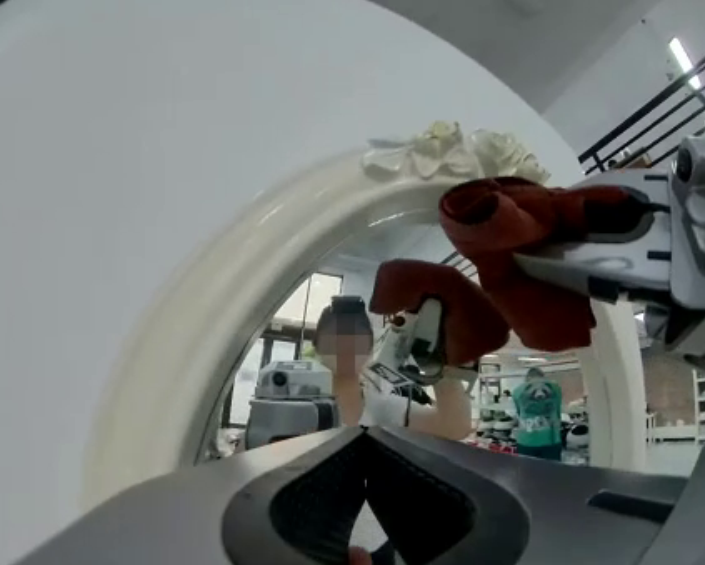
Q1. More than 190 millimeters between the camera and pixel column 140, row 320?
A: Yes
B: No
A1. B

Q2. For this image, determine the depth of pixel column 220, row 299.
A: 108 millimeters
B: 303 millimeters
C: 181 millimeters
D: 508 millimeters
A2. A

Q3. Pixel column 144, row 254 vs pixel column 140, row 417, which is nearer the lens?
A: pixel column 140, row 417
B: pixel column 144, row 254
A3. A

Q4. Pixel column 425, row 157 or pixel column 360, row 189: which one is nearer the camera?
A: pixel column 425, row 157
B: pixel column 360, row 189
A4. B

Q5. how about pixel column 197, row 325, is it farther than 200 millimeters from the camera
A: No
B: Yes
A5. A

Q6. In three-dimensional space, how far apart are pixel column 144, row 254 and pixel column 140, row 320?
A: 36 millimeters
B: 55 millimeters
A6. A

Q7. what's the real distance pixel column 425, row 157 to pixel column 360, row 189
A: 93 millimeters
B: 66 millimeters
C: 47 millimeters
A7. B

